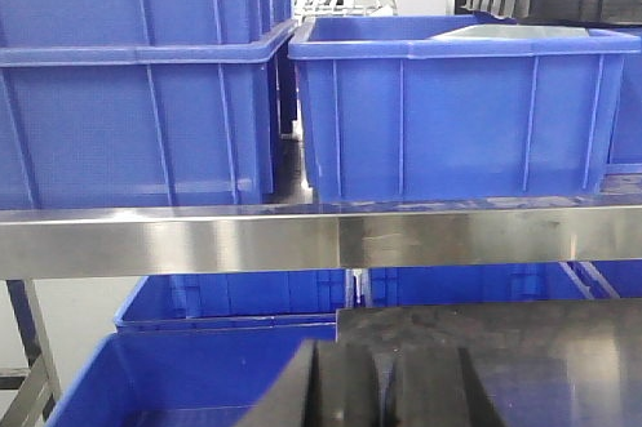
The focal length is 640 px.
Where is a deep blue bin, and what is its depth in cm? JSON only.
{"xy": [415, 118], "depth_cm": 62.1}
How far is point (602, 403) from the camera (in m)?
0.498
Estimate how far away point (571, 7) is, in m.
0.711
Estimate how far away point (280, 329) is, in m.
1.210
